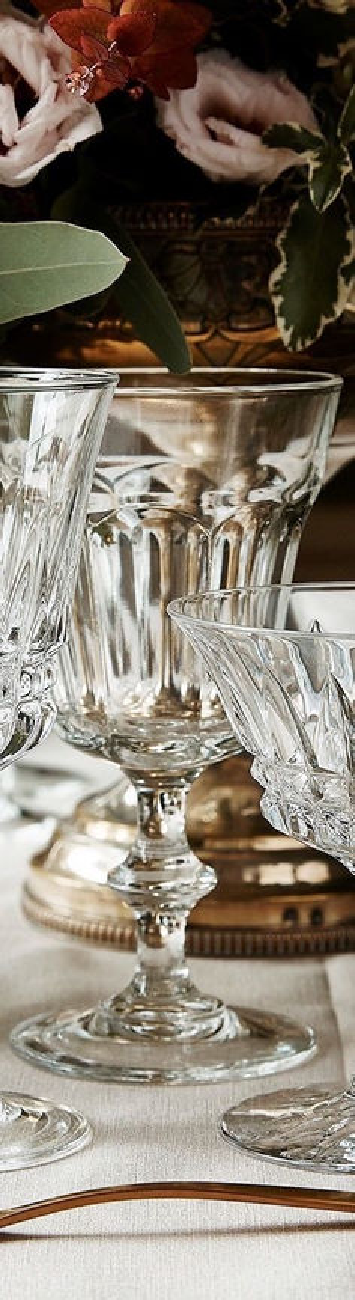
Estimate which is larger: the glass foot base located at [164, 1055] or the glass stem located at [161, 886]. The glass foot base
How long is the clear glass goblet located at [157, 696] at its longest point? 6.9 in
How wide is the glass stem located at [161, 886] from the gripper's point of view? 1.0 in
